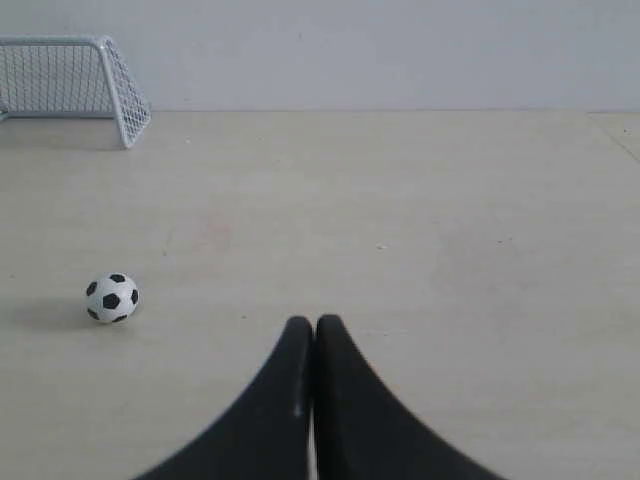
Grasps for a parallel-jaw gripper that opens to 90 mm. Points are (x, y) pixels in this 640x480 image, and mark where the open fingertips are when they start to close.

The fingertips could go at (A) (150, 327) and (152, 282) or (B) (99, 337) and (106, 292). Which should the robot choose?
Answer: B

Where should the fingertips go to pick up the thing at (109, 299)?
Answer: [[77, 319], [153, 299]]

